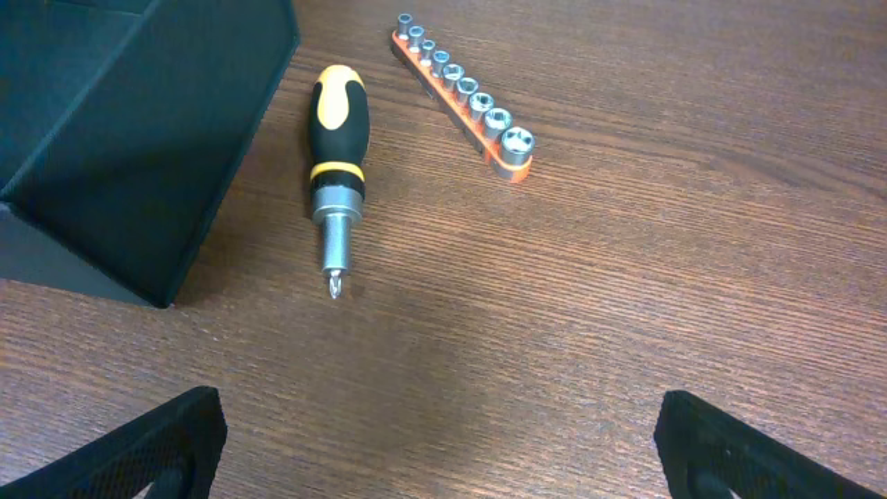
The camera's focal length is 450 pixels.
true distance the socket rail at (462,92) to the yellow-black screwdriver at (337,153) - 8 centimeters
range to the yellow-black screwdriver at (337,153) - 20 centimeters
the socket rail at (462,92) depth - 24 centimeters
